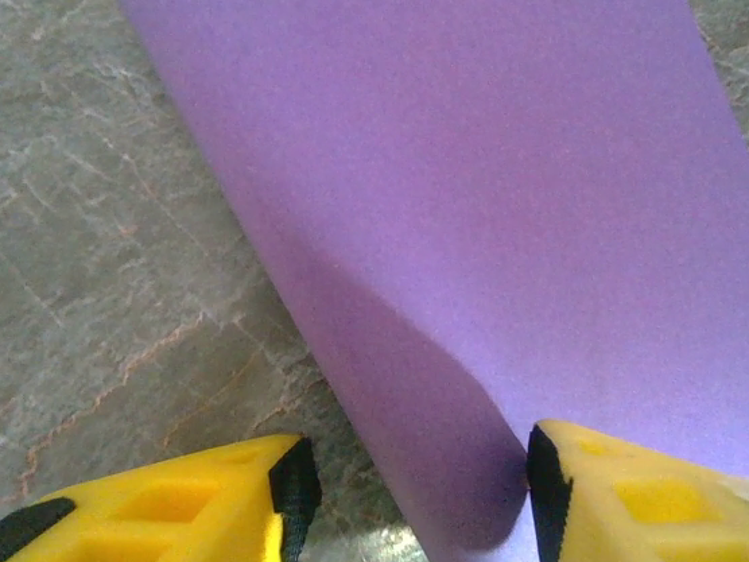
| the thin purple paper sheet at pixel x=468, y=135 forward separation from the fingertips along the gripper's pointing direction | 2 cm. |
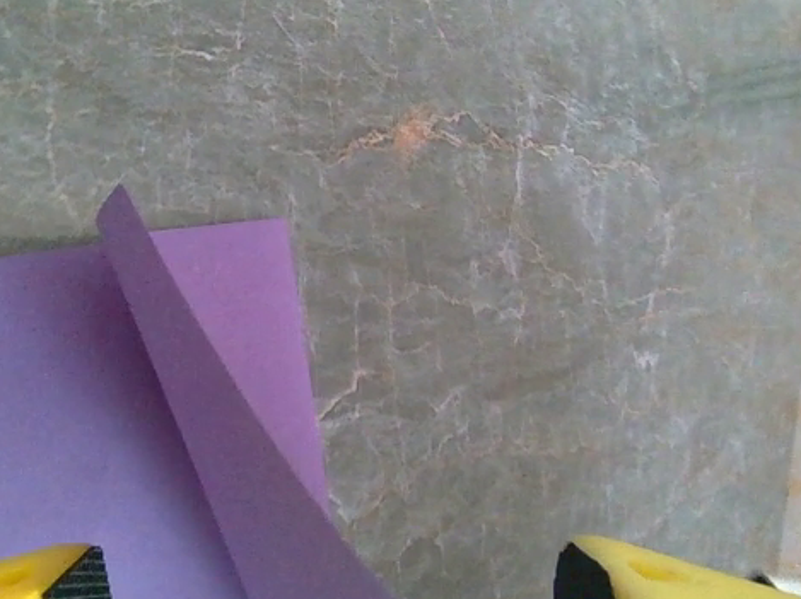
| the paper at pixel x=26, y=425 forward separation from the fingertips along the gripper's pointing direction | 4 cm. |
